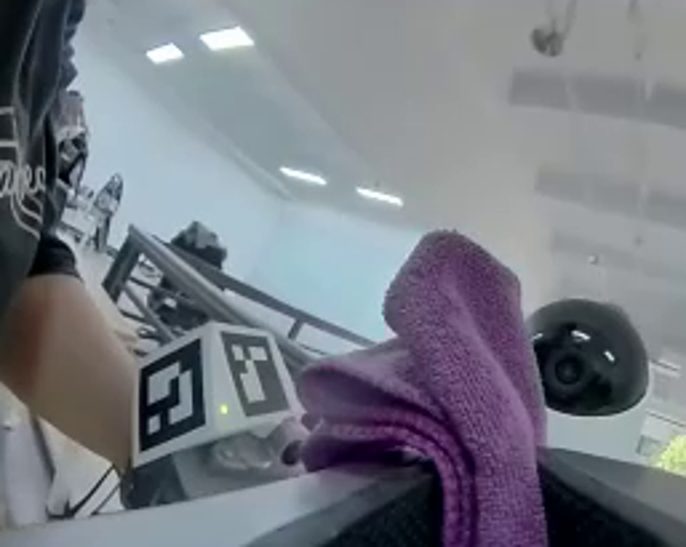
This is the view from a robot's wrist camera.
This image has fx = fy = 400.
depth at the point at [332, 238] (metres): 6.80
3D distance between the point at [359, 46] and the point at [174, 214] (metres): 4.34
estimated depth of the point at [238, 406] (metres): 0.23
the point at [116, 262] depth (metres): 1.99
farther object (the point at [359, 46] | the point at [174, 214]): point at [174, 214]
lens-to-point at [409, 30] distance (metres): 2.79
